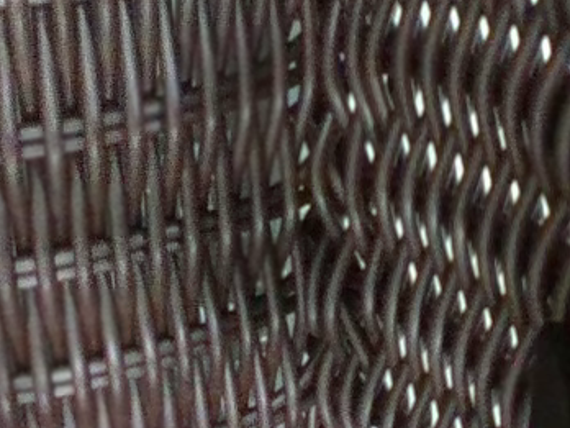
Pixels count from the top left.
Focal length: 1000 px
**Estimate the distance between the camera and the dark weave seen at (172, 158). (in centimeters) Digits only.**
18.9

**Report the depth value at point (85, 355). (in centimeters) Digits only.**
19.9

**Could you estimate how far point (256, 12) is from the camera in centimeters? Digits only.**
18.2

